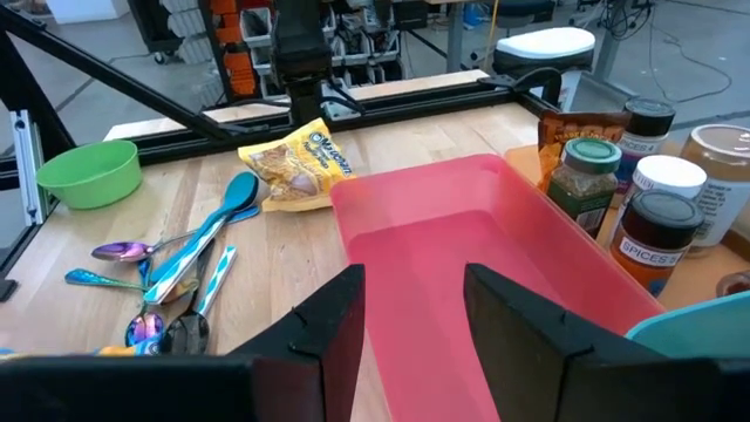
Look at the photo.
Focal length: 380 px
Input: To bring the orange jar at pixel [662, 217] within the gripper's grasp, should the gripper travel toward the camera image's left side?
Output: no
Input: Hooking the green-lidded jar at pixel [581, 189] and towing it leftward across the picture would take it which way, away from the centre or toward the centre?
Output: toward the centre
